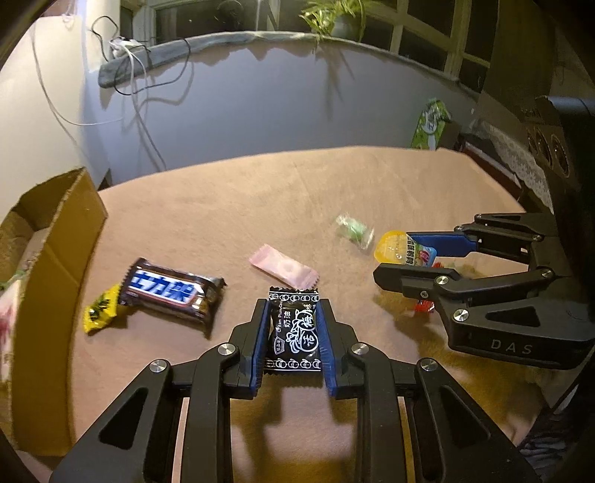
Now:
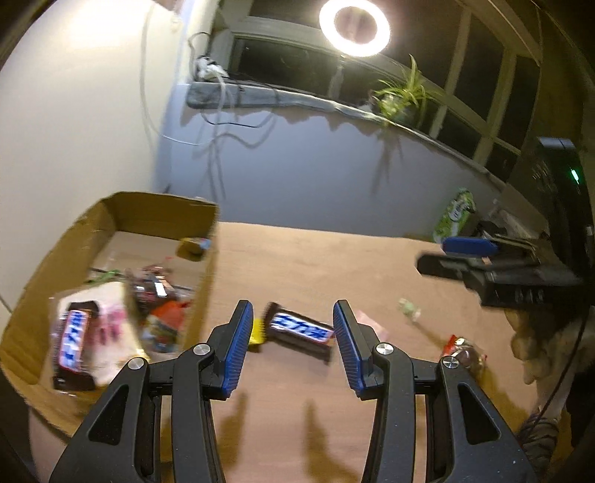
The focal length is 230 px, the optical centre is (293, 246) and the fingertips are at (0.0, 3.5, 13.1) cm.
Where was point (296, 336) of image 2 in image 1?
[153, 300]
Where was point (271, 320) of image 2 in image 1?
[129, 282]
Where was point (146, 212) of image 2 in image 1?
[44, 203]
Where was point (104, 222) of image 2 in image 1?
[20, 228]
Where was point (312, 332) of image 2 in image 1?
[172, 291]
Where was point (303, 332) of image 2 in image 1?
[160, 293]
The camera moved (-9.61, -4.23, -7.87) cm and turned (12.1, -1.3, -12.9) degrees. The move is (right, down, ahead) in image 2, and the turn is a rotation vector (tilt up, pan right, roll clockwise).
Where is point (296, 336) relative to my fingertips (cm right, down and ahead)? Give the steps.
Match in image 1: (153, 300)
Lens distortion: too large to triangulate
Depth by eye ~ 19.5 cm
Right of the camera ~ 0.3 cm
Down from the camera ~ 8.1 cm
Offset = (right, down, depth) - fingertips = (0.3, 8.1, 19.5) - (0.0, 3.5, 13.1) = (0.3, 4.6, 6.4) cm
Is that point where the fingertips would close? no
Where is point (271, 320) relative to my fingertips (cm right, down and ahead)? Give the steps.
Match in image 1: (129, 282)
Lens distortion: too large to triangulate
Depth by eye ~ 20.3 cm
Right of the camera ~ -2.0 cm
Down from the camera ~ 6.8 cm
Offset = (right, down, depth) - fingertips = (-2.0, 6.8, 20.3) - (0.0, 3.5, 13.1) = (-2.0, 3.3, 7.2) cm
Is that point where the fingertips would close? no
